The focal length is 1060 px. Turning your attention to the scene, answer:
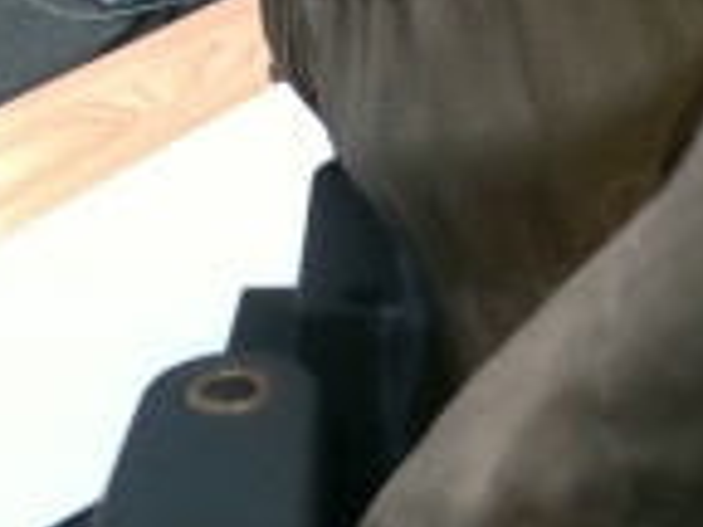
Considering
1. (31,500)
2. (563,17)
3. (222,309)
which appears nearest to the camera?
(563,17)

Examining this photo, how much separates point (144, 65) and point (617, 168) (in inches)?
19.36

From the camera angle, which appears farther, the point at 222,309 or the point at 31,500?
the point at 222,309

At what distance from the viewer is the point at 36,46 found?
1.68m

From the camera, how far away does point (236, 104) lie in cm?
53.8

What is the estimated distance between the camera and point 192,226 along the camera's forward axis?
44.3 centimetres

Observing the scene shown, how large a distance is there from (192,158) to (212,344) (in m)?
0.12

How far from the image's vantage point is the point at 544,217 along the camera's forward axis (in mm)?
96

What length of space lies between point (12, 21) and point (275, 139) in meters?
1.37

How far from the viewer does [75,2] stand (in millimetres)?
1793

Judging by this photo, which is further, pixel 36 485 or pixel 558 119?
pixel 36 485

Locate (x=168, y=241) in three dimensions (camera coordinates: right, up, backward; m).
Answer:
(-0.073, 0.008, -0.437)

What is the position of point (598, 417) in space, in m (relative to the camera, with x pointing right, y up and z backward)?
(0.014, -0.009, -0.061)

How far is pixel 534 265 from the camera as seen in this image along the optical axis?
0.327 feet

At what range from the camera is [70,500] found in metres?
0.34

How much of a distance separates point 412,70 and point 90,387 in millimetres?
299

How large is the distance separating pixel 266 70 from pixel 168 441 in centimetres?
50.2

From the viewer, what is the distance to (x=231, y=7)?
612 mm

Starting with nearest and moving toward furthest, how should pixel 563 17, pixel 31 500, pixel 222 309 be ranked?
pixel 563 17
pixel 31 500
pixel 222 309

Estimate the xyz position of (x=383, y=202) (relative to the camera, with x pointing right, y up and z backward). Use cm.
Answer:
(0.3, 0.6, -10.2)

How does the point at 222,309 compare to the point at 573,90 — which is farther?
the point at 222,309

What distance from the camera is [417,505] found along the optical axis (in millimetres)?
75
